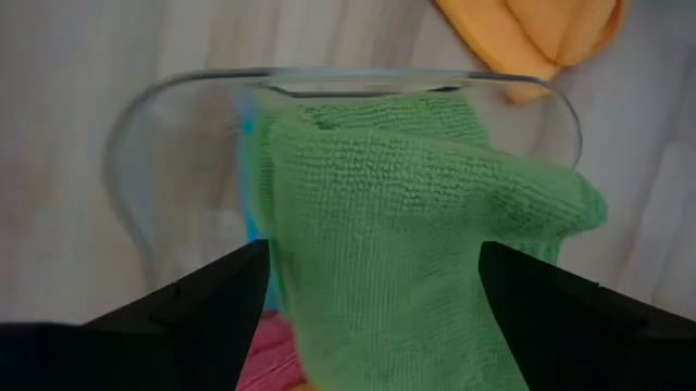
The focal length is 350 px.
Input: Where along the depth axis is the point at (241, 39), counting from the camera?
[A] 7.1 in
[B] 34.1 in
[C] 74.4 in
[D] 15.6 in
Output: [A]
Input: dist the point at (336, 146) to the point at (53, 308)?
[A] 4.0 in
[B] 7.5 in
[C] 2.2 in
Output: [B]
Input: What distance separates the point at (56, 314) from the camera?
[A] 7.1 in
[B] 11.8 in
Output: [A]
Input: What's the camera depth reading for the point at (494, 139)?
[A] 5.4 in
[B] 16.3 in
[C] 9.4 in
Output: [C]
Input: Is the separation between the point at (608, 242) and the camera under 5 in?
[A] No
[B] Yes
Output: [A]
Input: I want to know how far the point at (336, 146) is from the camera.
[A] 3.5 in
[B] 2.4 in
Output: [A]
